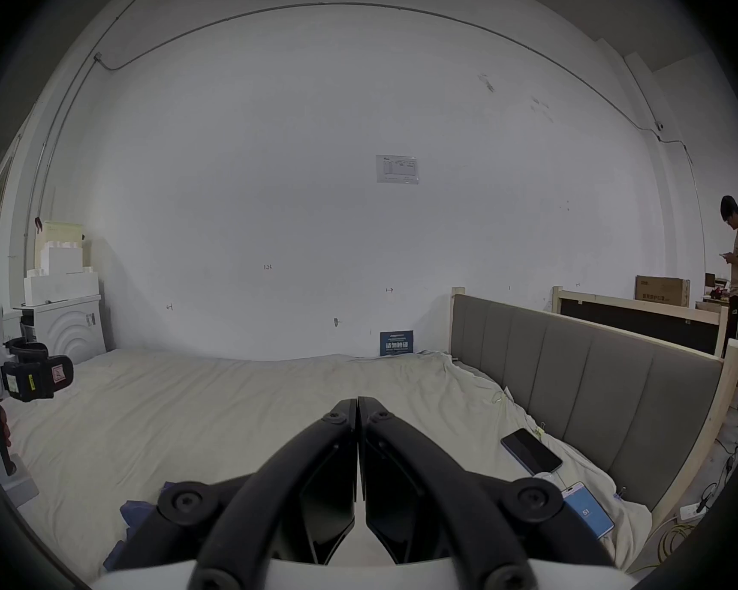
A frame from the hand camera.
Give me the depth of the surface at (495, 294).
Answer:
Approximately 1302 millimeters.
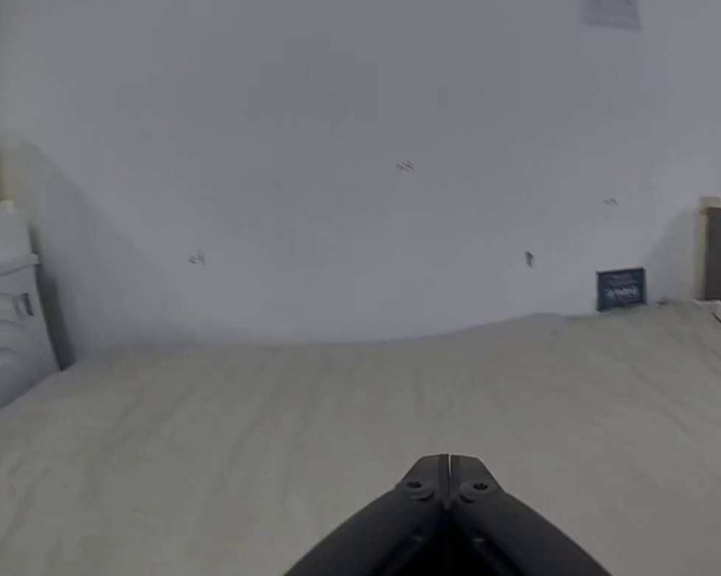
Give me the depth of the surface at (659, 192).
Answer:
Approximately 1056 millimeters.
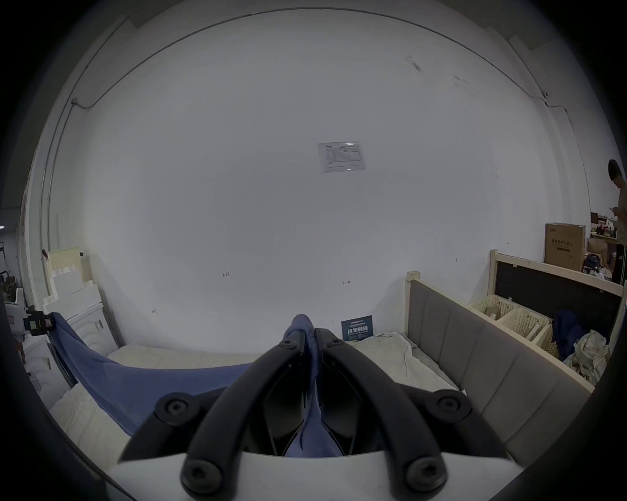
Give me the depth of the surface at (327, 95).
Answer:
Approximately 796 millimeters.
